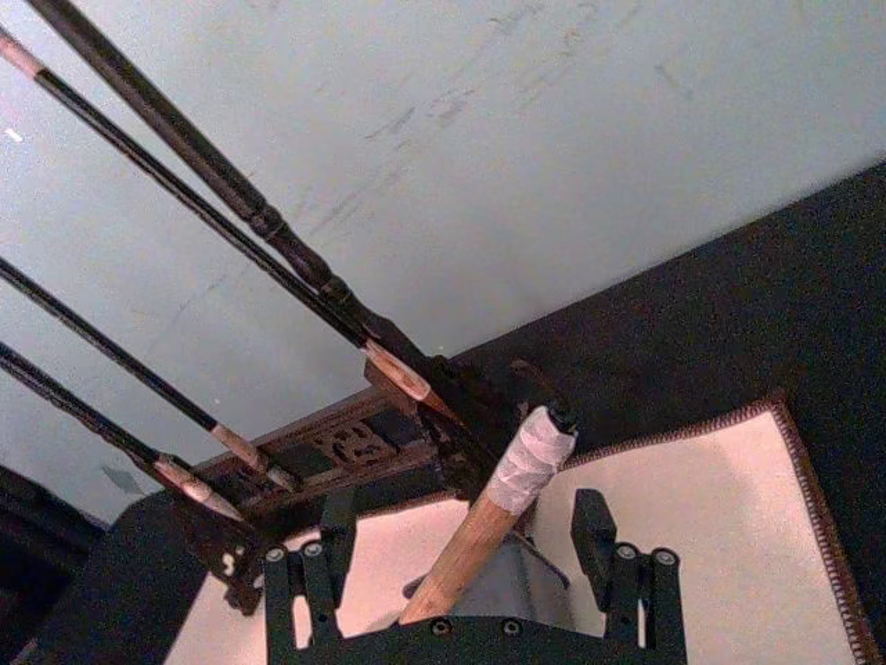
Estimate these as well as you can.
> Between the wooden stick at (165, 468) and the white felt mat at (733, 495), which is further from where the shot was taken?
wooden stick
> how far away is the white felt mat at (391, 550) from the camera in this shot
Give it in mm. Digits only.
358
